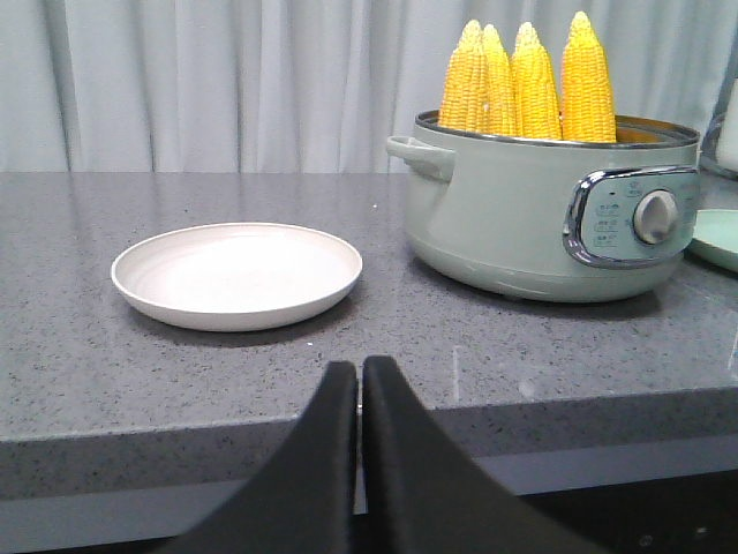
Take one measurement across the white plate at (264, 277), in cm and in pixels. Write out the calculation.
Actual size ≈ 18.6 cm
Endpoints: (112, 277), (356, 277)
Apparent size = 356 - 112 = 244 px
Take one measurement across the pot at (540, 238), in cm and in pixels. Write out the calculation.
Actual size ≈ 12.2 cm
Endpoints: (539, 298), (543, 139)
Apparent size = sqrt((543 - 539)^2 + (298 - 139)^2) = 159 px
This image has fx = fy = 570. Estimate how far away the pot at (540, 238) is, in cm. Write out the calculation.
Distance from the camera = focal length * actual size / apparent size = 570 * 12.2 / 159 = 43.7 cm
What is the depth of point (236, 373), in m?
0.361
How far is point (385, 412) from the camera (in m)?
0.093
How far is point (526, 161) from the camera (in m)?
0.416
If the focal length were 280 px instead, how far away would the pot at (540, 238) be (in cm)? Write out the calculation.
Distance from the camera = focal length * actual size / apparent size = 280 * 12.2 / 159 = 21.5 cm
